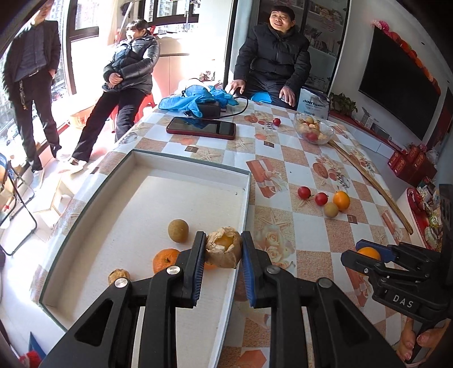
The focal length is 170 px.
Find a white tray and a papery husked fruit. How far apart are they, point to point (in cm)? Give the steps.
White tray: pixel (141, 204), depth ≈ 23.5 cm
Papery husked fruit: pixel (224, 250), depth ≈ 10.2 cm
Gap in the image plane ≈ 12.0 cm
Depth gap = 23.5 - 10.2 = 13.3 cm
Total distance = √(gap in the image plane² + depth gap²) = √(12.0² + 13.3²) = 17.9 cm
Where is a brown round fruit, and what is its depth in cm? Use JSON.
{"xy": [178, 231], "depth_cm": 19.2}
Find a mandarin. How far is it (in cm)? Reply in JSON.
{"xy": [166, 259], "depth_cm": 15.7}
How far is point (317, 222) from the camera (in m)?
0.250
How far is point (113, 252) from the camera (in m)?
0.179
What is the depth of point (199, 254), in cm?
9.2
